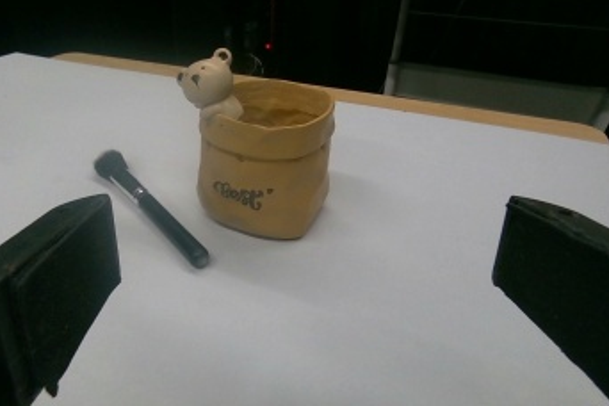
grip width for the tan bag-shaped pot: 2.9 in
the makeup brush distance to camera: 11.4 in
